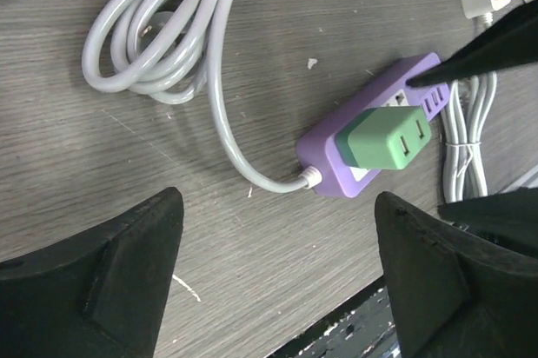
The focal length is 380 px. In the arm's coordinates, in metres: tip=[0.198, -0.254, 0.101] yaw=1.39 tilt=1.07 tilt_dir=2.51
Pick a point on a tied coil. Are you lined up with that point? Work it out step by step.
Tied coil: at (168, 41)
Going straight down, the gripper lands at: (184, 191)
Error right in the picture: about -0.024 m
Error up in the picture: about 0.075 m
Picture right, in the arm's axes = (cos(yaw), sin(yaw)) = (cos(1.39), sin(1.39)) = (0.180, 0.984)
Picture up, in the arm's axes = (-sin(yaw), cos(yaw)) = (-0.984, 0.180)
Move = error right * picture right + error up * picture up = -0.024 * (0.180, 0.984) + 0.075 * (-0.984, 0.180) = (-0.078, -0.010) m
New position = tip + move = (0.198, -0.254) + (-0.078, -0.010) = (0.120, -0.264) m
Distance to move = sqrt((-0.078)^2 + (-0.010)^2) = 0.079 m
Lined up (within 0.02 m)? 0.079 >= 0.02, so no
